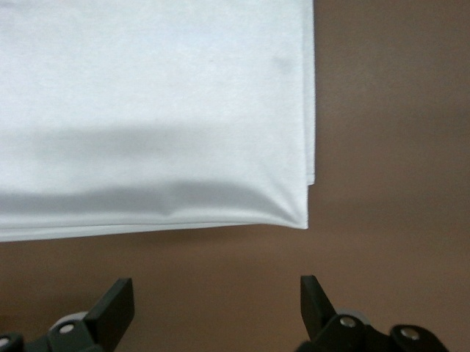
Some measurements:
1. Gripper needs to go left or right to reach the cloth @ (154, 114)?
Left
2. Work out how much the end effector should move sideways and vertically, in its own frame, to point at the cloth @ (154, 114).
6.4 centimetres to the left, 10.6 centimetres up
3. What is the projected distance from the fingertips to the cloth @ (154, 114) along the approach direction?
11.0 centimetres
